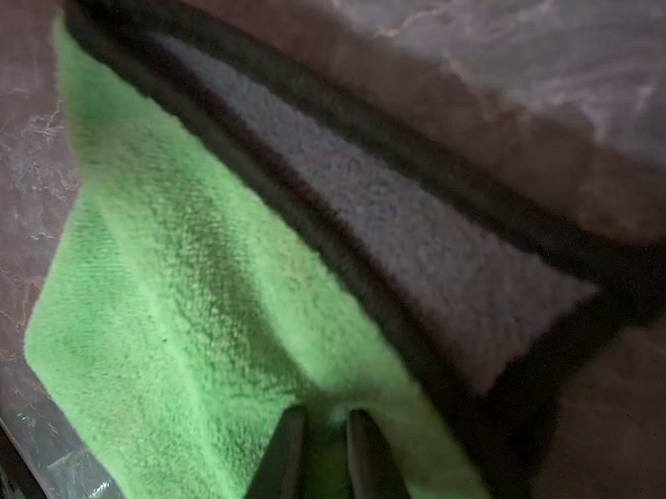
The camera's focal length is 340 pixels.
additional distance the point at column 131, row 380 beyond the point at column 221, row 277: 3cm
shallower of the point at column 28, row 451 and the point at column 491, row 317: the point at column 491, row 317
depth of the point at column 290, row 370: 9cm
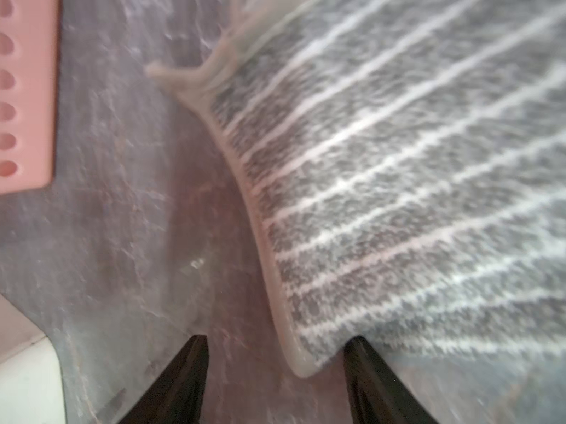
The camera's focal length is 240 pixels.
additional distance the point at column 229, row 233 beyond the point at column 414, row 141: 4cm
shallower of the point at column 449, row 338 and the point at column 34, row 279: the point at column 449, row 338
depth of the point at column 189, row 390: 8cm
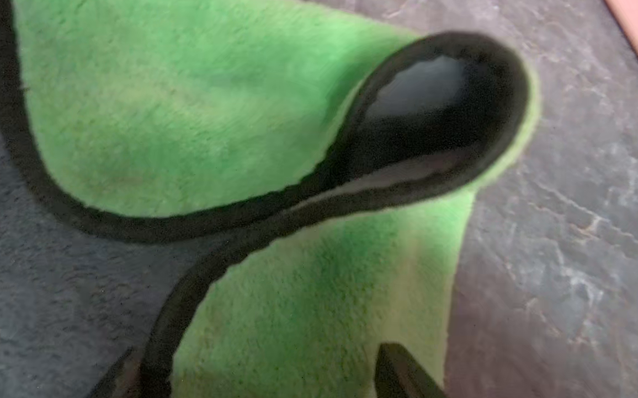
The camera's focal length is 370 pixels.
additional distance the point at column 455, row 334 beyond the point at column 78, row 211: 7cm
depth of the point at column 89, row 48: 10cm
